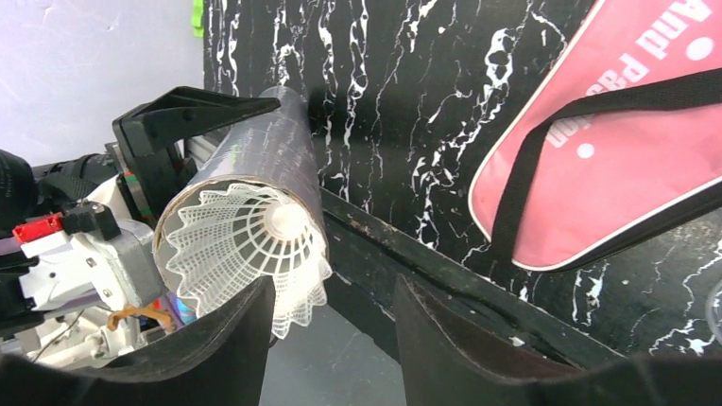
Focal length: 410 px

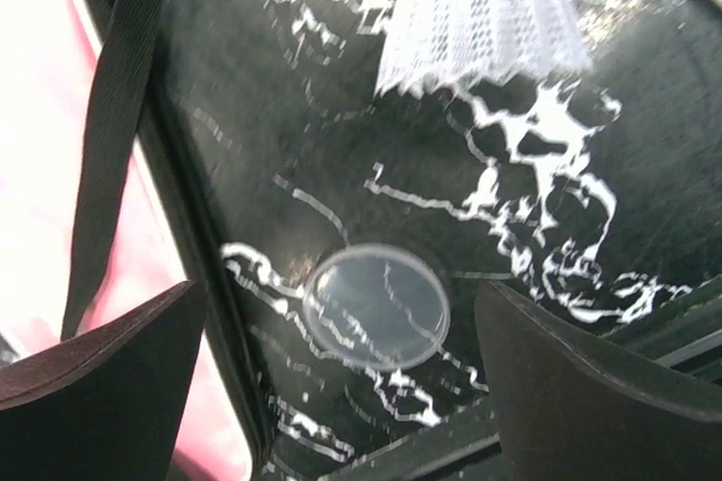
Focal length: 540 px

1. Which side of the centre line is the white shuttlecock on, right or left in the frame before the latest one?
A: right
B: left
B
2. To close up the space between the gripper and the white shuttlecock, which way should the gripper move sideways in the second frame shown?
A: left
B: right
B
